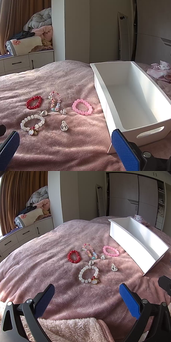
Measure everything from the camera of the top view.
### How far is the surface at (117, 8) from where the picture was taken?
Around 1.770 m

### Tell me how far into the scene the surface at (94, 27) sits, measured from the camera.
Around 1.597 m

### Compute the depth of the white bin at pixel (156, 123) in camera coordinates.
Around 0.188 m

